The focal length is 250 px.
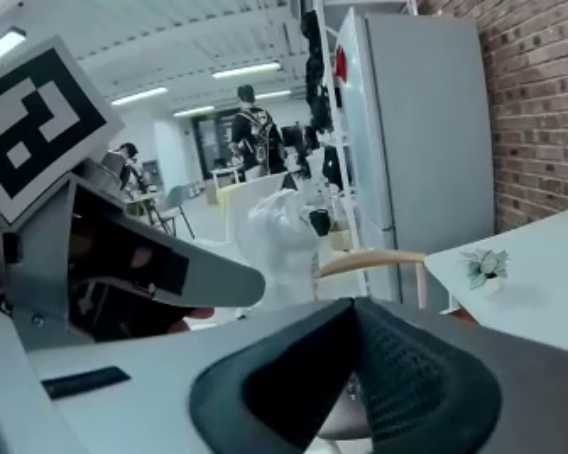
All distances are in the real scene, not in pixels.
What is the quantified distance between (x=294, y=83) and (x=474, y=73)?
11.783 feet

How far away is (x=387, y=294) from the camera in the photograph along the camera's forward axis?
1083mm

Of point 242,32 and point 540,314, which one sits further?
point 242,32

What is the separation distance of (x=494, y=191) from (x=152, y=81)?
5.135m

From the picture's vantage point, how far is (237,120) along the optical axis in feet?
8.483

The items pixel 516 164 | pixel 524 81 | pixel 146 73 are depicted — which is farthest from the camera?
pixel 146 73

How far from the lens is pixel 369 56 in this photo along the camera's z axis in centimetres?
74.4

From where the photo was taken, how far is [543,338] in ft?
0.807

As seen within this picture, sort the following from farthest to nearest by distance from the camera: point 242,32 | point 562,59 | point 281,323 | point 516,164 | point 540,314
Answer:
point 242,32 > point 516,164 > point 562,59 > point 540,314 > point 281,323

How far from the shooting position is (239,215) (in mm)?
1534

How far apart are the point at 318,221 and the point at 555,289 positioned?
2.643 m

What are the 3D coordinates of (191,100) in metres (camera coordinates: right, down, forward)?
(-1.660, -2.067, 4.069)

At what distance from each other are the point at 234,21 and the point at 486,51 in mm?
3445

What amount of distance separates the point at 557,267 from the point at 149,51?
4973mm

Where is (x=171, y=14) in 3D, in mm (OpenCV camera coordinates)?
(-1670, -2652, 2672)

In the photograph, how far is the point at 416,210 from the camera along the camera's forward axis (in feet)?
2.991

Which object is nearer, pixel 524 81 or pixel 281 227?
pixel 281 227

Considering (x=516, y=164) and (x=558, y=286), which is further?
(x=516, y=164)

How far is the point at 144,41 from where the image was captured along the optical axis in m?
3.179

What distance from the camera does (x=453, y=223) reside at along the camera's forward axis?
3.010ft

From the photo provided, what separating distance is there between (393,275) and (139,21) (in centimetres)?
416.4

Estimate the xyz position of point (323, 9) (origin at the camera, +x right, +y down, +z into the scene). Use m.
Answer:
(0.164, -1.259, 1.150)

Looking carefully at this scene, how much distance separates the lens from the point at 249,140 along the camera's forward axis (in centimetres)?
260.8
